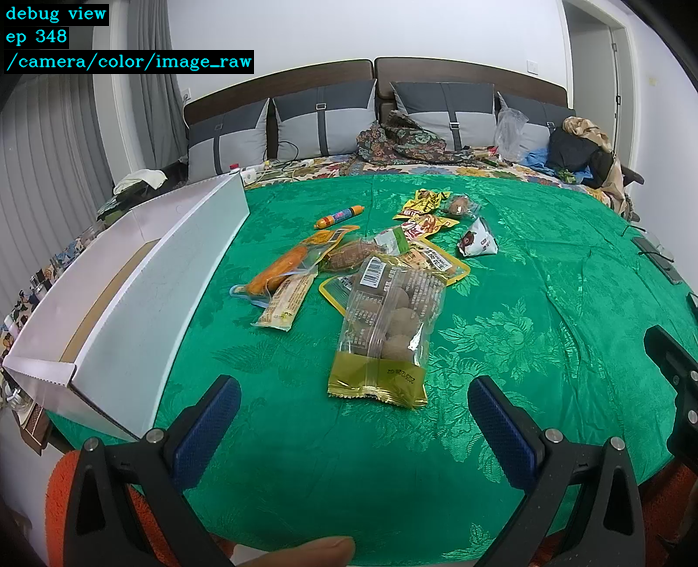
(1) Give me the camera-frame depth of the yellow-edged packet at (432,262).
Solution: about 11.2 inches
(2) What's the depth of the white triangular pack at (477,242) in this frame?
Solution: about 12.2 inches
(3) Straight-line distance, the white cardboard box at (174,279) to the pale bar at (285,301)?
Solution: about 5.3 inches
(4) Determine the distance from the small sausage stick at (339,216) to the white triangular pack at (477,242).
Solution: about 8.9 inches
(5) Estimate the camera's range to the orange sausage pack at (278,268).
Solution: about 11.6 inches
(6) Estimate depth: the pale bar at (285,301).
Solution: about 10.4 inches
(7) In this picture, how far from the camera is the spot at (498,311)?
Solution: about 9.7 inches
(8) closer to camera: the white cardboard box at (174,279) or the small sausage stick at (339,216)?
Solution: the white cardboard box
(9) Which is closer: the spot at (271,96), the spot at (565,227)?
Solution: the spot at (565,227)
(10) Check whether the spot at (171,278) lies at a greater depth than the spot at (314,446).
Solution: yes
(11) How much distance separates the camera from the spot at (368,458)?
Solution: about 6.2 inches
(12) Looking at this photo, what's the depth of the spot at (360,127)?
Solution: about 45.4 inches
